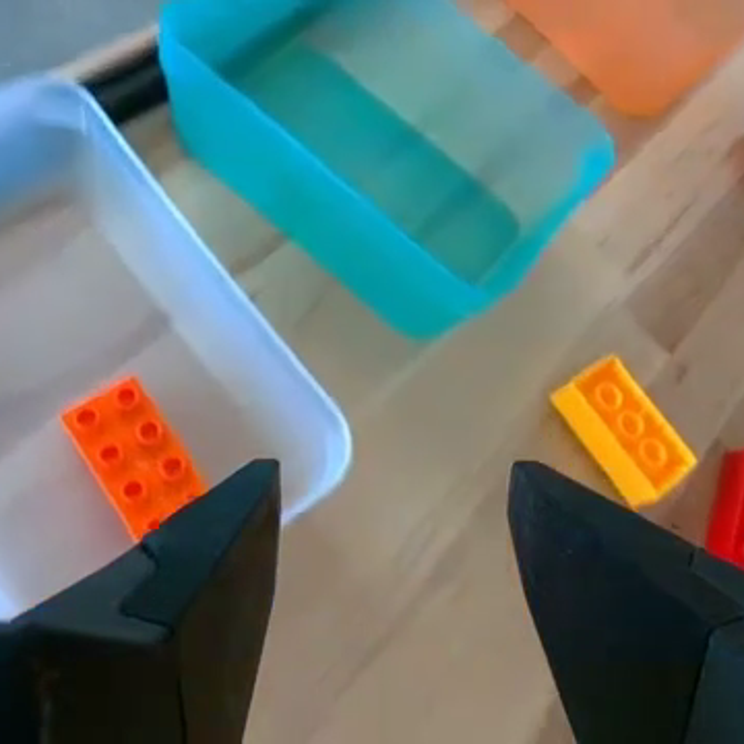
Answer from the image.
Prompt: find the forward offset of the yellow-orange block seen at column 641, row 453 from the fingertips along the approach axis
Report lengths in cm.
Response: ~18.2 centimetres

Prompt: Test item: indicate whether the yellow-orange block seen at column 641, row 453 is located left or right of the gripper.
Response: right

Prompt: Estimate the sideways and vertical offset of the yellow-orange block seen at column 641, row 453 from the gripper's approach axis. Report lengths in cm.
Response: right: 12.6 centimetres, down: 8.2 centimetres

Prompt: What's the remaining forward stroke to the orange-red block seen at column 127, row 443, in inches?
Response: ~5.0 inches

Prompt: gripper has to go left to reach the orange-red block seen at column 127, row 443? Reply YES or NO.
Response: YES

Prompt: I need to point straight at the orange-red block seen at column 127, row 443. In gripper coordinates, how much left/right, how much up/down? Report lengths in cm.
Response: left: 9.1 centimetres, down: 5.2 centimetres

